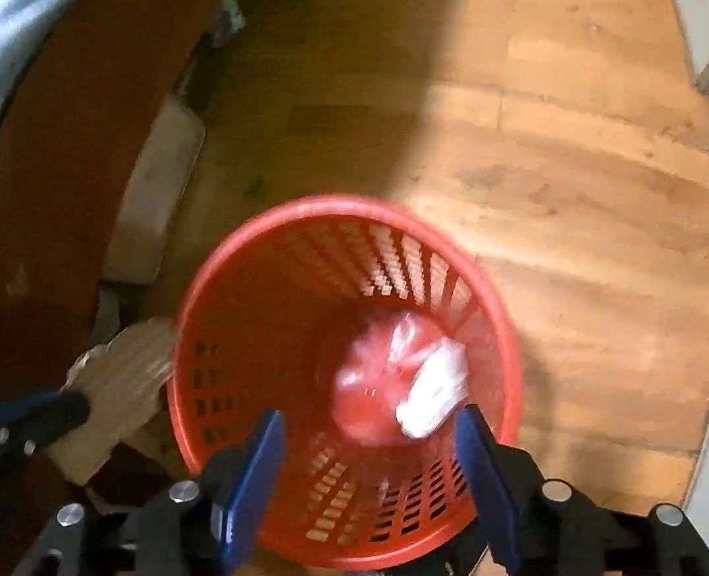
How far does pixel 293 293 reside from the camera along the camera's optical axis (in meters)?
0.416

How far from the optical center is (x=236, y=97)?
65.0 cm

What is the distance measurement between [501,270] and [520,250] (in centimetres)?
3.7

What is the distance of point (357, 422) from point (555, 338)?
0.902ft

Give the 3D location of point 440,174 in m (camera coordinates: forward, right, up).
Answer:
(0.533, 0.117, 0.157)

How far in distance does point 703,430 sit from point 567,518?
1.843ft

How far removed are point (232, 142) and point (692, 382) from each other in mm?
798

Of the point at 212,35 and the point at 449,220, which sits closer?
the point at 449,220

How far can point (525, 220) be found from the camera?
49.4 centimetres

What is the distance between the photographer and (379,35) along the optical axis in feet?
1.961

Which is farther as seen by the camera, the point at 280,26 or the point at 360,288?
the point at 280,26

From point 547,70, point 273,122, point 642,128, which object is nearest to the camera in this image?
point 642,128

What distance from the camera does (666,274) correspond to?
0.430 meters

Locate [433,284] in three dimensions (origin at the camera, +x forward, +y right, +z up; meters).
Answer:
(0.353, 0.070, 0.004)

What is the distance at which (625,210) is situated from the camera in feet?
1.503

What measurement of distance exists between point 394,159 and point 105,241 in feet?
1.315

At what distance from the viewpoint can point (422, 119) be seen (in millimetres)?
553

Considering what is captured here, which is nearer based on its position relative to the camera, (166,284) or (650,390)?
(650,390)

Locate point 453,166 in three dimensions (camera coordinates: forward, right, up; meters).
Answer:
(0.530, 0.134, 0.169)

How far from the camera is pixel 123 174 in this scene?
28.0 centimetres

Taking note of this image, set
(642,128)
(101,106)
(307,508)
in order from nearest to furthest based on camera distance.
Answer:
(101,106)
(307,508)
(642,128)

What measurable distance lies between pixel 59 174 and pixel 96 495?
29.4 centimetres

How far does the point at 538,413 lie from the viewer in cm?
45.4
